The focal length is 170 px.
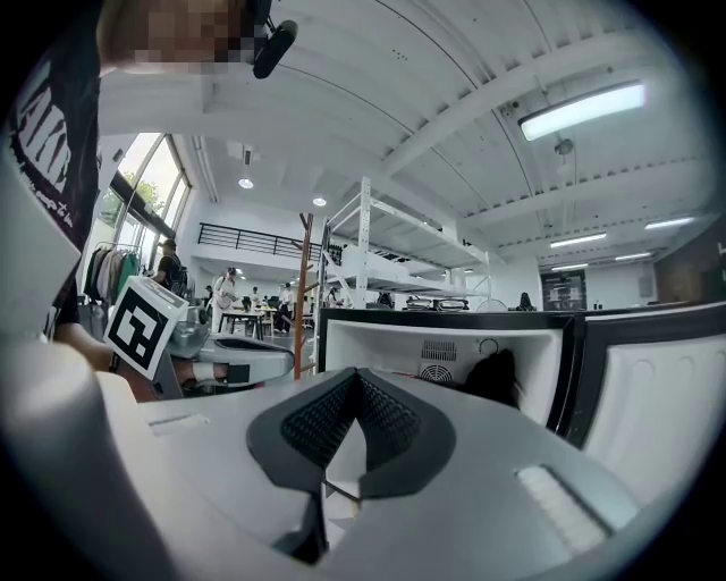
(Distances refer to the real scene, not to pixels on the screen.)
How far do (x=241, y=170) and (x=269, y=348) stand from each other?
6.135 m

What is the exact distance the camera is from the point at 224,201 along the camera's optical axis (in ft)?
17.066

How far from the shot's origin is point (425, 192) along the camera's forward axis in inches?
84.57

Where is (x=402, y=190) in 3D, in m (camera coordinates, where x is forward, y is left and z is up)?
(1.911, -0.497, 1.164)

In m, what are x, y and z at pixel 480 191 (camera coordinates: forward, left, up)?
(1.972, -1.694, 1.340)

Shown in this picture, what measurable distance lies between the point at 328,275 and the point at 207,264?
6.656 meters

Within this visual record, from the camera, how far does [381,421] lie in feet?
0.242

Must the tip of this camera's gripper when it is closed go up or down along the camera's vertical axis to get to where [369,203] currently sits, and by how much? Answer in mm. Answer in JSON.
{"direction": "up", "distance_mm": 515}

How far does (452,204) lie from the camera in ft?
7.996

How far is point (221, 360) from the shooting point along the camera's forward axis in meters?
0.120

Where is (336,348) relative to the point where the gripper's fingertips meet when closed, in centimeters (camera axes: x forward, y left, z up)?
(23.0, 4.5, -7.8)

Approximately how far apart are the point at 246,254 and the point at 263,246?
0.710 meters

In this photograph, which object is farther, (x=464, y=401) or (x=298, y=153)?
(x=298, y=153)

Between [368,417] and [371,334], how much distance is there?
38.3 cm

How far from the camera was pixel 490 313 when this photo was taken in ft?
0.636

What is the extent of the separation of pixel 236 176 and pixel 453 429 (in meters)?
6.590

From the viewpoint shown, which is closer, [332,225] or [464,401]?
[464,401]

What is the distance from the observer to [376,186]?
1863 mm

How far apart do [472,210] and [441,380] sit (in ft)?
10.167

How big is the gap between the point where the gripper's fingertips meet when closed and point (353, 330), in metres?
0.288

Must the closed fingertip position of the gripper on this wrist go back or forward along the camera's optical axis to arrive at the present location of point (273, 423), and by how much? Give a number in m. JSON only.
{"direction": "back", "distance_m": 0.061}

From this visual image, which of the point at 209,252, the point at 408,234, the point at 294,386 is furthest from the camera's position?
the point at 209,252

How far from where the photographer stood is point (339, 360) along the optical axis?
1.130 ft

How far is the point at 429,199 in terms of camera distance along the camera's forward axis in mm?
2189

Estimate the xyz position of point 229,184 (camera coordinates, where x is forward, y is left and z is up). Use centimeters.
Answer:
(440.3, 441.5, 337.9)

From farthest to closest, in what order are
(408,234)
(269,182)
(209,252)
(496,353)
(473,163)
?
(209,252), (269,182), (473,163), (408,234), (496,353)
